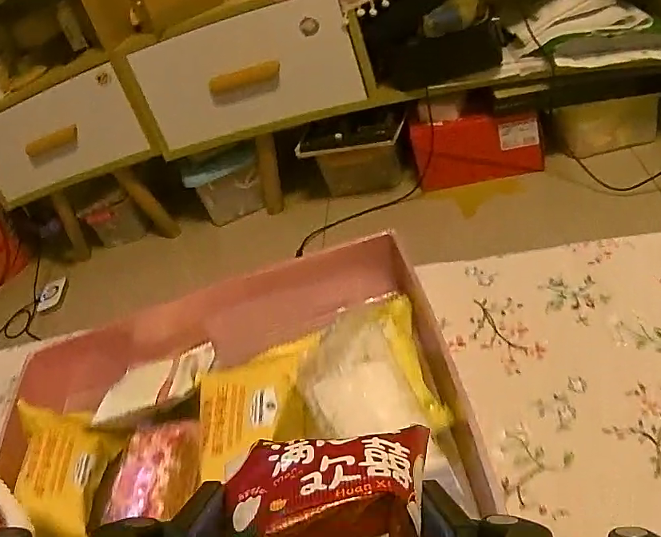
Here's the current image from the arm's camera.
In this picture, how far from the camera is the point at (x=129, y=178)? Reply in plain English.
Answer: The camera sees the point at (x=129, y=178) at a depth of 44.3 inches.
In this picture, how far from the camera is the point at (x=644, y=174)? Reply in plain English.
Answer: The camera sees the point at (x=644, y=174) at a depth of 37.2 inches.
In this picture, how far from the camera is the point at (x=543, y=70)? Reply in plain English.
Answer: The camera sees the point at (x=543, y=70) at a depth of 35.4 inches.
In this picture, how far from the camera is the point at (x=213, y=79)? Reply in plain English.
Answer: The camera sees the point at (x=213, y=79) at a depth of 37.9 inches.
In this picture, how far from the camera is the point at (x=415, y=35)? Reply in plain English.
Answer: The camera sees the point at (x=415, y=35) at a depth of 35.0 inches.
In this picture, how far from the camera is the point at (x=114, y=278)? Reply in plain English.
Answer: The camera sees the point at (x=114, y=278) at a depth of 45.8 inches.
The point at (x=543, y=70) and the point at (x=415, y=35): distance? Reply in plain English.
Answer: The 3D distance between the point at (x=543, y=70) and the point at (x=415, y=35) comes to 8.6 inches.
